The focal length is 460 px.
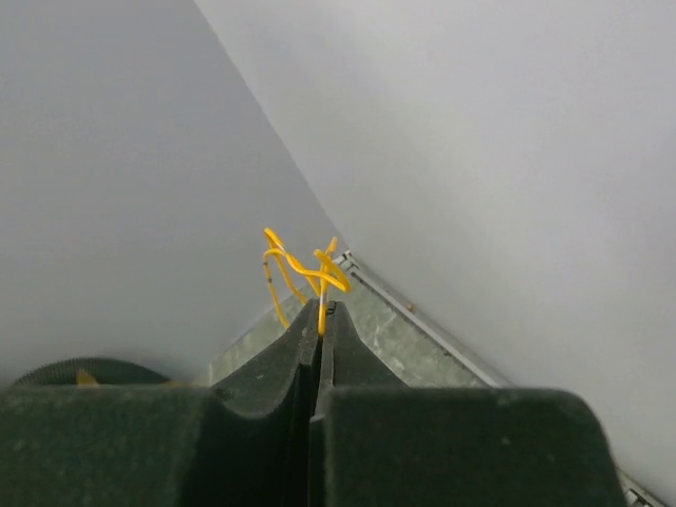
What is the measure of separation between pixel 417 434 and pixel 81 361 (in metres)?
0.854

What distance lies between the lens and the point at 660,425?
388 millimetres

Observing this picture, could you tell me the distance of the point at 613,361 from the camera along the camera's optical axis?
38.1 cm

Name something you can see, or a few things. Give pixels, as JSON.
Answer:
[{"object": "yellow wire", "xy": [323, 276]}]

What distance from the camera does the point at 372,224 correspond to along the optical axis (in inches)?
27.32

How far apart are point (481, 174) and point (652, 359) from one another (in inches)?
7.32

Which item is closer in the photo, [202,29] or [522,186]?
[522,186]

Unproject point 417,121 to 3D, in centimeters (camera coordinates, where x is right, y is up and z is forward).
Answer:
(6.7, 11.0, 38.1)

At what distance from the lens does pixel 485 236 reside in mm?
418

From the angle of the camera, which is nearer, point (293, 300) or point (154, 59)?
point (154, 59)

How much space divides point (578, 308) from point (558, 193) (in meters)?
0.125

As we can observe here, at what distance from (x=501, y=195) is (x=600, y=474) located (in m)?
0.348

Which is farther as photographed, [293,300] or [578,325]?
[293,300]

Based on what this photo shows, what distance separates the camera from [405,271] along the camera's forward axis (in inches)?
28.43

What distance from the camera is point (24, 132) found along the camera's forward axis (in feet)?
2.030

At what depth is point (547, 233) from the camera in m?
0.336

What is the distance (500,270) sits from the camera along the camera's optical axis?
0.441 meters

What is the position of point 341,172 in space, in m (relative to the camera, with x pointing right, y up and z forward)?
(0.005, 0.115, 0.650)
